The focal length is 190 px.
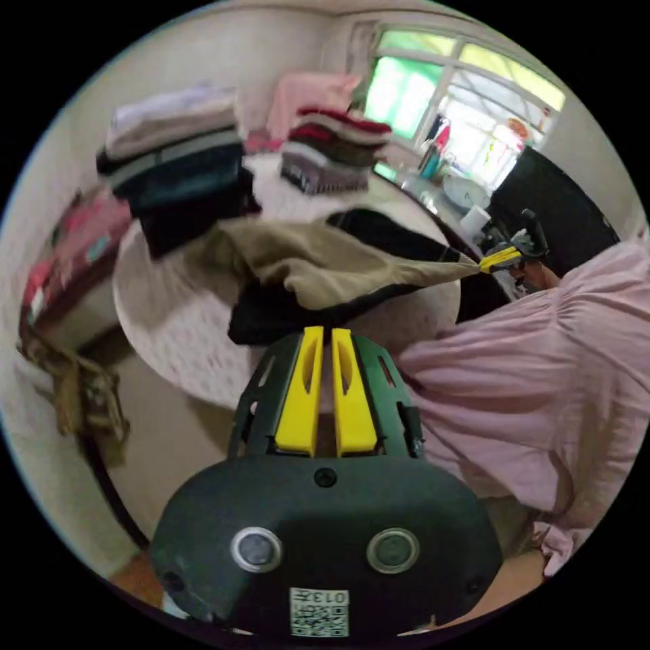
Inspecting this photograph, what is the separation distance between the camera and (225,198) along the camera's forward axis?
457mm

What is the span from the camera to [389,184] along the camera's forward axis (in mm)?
955

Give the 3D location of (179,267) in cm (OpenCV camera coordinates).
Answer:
(-41.8, -17.5, 42.8)

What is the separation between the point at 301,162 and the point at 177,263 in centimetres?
65.8

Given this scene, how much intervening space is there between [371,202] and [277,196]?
1.434 feet

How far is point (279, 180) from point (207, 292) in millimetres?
693

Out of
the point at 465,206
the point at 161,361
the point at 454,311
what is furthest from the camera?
the point at 465,206

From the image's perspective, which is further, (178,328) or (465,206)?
(465,206)

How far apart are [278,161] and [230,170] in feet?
2.250

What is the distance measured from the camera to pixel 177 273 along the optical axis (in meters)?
0.418

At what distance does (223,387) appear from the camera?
336 millimetres

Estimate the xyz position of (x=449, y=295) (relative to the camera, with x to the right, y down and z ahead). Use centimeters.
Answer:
(43.5, -11.8, 59.2)

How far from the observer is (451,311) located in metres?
0.562

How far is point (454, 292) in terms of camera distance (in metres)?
0.608

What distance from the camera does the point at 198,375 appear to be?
1.090ft

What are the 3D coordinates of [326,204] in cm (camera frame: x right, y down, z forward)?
(-0.2, -51.2, 68.7)

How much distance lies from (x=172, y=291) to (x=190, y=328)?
0.137 meters

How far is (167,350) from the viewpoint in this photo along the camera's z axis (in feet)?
1.098

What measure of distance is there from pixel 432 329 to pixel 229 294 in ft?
1.839

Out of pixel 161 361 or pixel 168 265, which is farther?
pixel 168 265

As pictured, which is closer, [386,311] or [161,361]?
[161,361]

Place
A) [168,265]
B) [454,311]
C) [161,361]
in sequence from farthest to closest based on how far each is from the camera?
[454,311] > [168,265] > [161,361]

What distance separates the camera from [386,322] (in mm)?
482
